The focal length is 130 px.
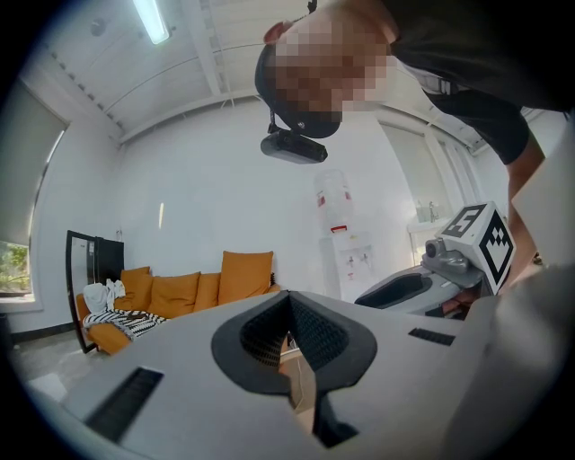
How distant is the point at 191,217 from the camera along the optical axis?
1157mm

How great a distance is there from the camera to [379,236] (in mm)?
1196

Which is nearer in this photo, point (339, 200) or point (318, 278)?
point (339, 200)

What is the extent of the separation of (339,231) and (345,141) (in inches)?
46.53

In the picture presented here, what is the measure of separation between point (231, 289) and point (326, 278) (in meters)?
0.78

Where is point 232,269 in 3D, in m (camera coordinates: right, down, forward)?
(-0.425, 0.311, 0.984)

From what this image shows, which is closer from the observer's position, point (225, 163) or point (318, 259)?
point (318, 259)

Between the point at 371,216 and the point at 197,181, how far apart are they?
5.959 feet

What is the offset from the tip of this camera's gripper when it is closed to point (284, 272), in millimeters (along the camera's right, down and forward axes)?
(-32, 317, 1002)

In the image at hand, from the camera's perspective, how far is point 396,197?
1283mm

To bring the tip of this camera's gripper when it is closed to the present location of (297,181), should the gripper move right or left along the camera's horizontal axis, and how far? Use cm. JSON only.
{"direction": "right", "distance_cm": 9.4}

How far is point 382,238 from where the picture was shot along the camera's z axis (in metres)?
1.20

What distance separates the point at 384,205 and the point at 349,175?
494 millimetres

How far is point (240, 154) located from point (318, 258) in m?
1.30

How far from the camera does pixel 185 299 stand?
2.616ft

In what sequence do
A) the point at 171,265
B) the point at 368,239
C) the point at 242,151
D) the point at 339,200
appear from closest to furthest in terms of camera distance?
the point at 368,239 < the point at 339,200 < the point at 171,265 < the point at 242,151

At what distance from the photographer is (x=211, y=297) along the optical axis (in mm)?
836

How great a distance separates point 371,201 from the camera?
1253mm

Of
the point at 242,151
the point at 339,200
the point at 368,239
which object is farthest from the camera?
the point at 242,151

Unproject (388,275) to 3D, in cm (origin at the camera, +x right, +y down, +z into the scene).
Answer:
(101.7, 46.7, 113.7)

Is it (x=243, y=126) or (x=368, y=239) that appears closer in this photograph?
(x=368, y=239)

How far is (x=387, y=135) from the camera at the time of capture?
1698mm

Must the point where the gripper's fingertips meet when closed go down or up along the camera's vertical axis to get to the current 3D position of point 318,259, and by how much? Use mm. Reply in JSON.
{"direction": "down", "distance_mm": 209}

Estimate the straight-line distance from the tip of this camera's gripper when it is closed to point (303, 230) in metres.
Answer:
1.08

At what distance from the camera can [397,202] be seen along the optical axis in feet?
4.18

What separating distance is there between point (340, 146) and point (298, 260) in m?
1.32

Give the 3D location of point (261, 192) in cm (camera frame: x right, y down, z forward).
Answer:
(-23.4, -33.7, 122.1)
